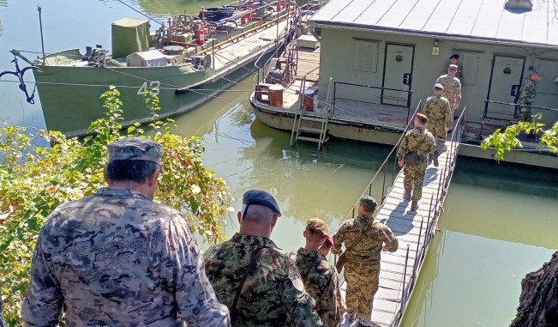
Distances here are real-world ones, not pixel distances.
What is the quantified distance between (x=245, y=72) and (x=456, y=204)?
390 inches

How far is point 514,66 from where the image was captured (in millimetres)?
14452

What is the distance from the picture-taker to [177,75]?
17130mm

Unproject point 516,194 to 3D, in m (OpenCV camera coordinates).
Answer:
(5.34, 0.69, 13.55)

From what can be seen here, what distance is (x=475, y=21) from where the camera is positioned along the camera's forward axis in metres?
15.1

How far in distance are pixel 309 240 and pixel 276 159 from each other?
36.9 ft

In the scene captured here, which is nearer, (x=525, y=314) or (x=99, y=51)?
(x=525, y=314)

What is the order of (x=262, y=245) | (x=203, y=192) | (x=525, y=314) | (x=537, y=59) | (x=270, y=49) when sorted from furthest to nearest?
1. (x=270, y=49)
2. (x=537, y=59)
3. (x=203, y=192)
4. (x=525, y=314)
5. (x=262, y=245)

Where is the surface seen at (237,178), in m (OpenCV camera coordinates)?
(-0.97, 0.37, 14.78)

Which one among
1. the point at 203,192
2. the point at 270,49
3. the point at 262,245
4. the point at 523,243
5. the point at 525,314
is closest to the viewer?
the point at 262,245

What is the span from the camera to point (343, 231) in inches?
262

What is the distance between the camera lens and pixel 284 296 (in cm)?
325

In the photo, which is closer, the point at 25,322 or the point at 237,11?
the point at 25,322

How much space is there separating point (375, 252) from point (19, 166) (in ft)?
12.5

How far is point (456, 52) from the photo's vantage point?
14760mm

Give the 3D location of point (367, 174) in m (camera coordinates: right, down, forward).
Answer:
(2.06, 0.26, 14.30)

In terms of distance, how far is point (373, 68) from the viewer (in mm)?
15496

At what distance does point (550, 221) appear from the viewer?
41.1 feet

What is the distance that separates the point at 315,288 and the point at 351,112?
11.7m

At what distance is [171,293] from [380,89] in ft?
44.8

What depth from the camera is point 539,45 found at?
1353 cm

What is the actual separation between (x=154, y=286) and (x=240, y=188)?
38.8ft

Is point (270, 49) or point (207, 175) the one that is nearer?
point (207, 175)
